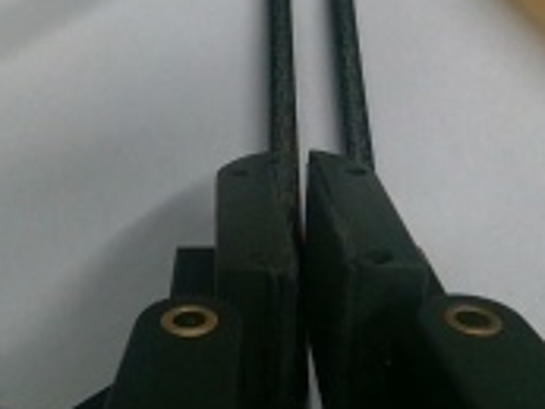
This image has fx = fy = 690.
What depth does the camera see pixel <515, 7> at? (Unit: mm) 145 millimetres
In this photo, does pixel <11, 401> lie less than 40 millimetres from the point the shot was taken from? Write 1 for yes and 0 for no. 0
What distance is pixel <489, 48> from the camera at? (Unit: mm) 140 millimetres
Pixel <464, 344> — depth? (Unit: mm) 69 millimetres
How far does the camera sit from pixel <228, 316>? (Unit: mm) 71 millimetres
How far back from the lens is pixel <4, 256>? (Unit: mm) 111 millimetres
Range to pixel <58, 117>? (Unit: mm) 122 millimetres
